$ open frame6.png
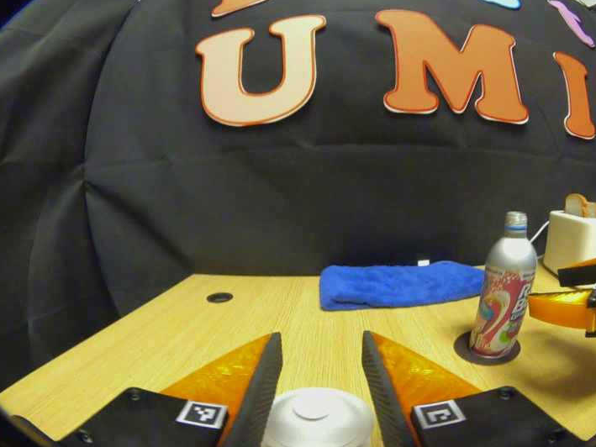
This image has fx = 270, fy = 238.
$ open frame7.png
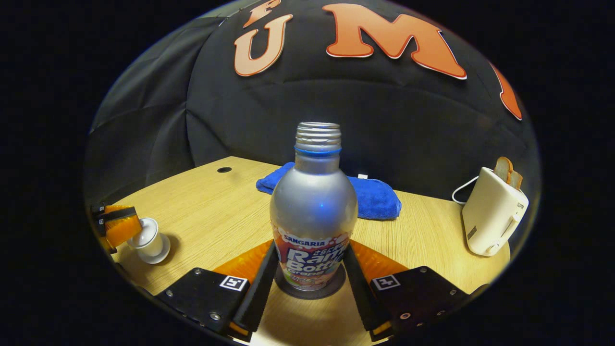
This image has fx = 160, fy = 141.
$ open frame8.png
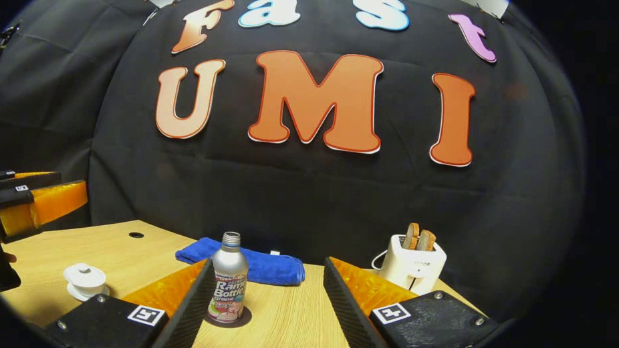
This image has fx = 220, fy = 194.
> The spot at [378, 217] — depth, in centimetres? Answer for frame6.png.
That's 56.7 centimeters.
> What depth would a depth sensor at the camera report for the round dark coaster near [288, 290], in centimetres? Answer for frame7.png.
12.2 centimeters or so.
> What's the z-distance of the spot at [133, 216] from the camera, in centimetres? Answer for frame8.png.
57.8 centimeters, roughly.
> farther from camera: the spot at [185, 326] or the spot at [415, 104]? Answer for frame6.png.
The spot at [415, 104] lies farther out.
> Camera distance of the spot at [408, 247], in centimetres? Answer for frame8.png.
41.1 centimeters or so.
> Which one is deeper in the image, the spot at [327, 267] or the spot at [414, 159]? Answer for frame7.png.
The spot at [414, 159].
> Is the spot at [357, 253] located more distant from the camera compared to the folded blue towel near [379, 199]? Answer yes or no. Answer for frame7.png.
no
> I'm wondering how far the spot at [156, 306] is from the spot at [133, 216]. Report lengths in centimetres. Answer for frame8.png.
About 77.8 centimeters.
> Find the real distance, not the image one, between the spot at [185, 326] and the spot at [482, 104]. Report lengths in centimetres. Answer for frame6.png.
About 76.3 centimeters, straight-line.
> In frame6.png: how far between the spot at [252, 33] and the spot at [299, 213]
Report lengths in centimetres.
Roughly 52.0 centimeters in a straight line.
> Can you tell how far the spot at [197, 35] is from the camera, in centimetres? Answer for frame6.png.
It's roughly 50.3 centimeters from the lens.
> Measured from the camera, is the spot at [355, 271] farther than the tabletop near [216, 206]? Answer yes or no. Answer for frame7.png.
no
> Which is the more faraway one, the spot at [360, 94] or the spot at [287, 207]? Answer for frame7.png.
The spot at [360, 94] sits farther back.
